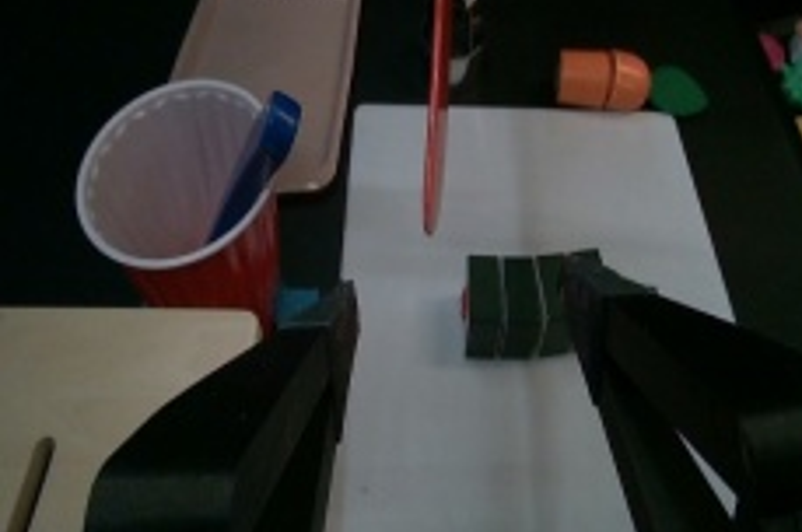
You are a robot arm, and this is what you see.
the orange toy at (604, 78) long side: 7.8 cm
distance between the green toy at (677, 96) and the orange toy at (604, 78): 7.5 cm
